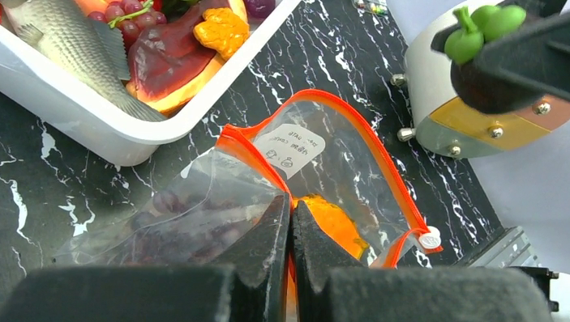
Operator: I'm trying to tell which is farther from the camera, the spot at (x=513, y=99) or the spot at (x=544, y=203). Reply in plain English.
Robot: It would be the spot at (x=544, y=203).
Operator: What's the additional depth of the spot at (x=498, y=150) compared with the spot at (x=92, y=163)? A rough figure will do. Reply in plain English.
Robot: 254 millimetres behind.
Operator: How far off is the spot at (x=531, y=235) from whoever took this picture? A rough figure will do. Reply in plain English.
Robot: About 722 millimetres.
Operator: More than 200 millimetres between the camera and the spot at (x=61, y=235)? Answer yes or no.
Robot: Yes
Operator: If I'm looking through this camera, how far away is the spot at (x=10, y=267)? A rough figure will do. Reply in plain English.
Robot: The camera is 310 millimetres from the spot at (x=10, y=267).
Operator: What is the direct line distance between the spot at (x=531, y=235) and the spot at (x=498, y=150)? A rough figure will do. Reply in plain English.
Robot: I'd say 243 millimetres.
